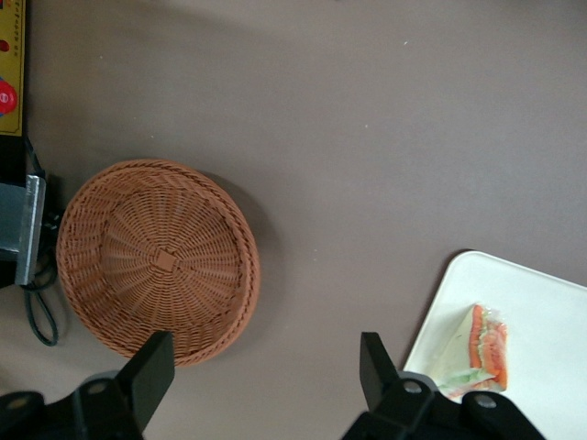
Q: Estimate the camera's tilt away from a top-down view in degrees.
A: 11°.
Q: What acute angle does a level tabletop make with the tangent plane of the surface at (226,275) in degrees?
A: 5°.
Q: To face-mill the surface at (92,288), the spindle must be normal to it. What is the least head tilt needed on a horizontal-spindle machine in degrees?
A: 31°.
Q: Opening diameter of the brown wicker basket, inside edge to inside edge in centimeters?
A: 27.2 centimetres.
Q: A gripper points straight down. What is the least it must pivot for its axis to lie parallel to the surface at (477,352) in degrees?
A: 20°.
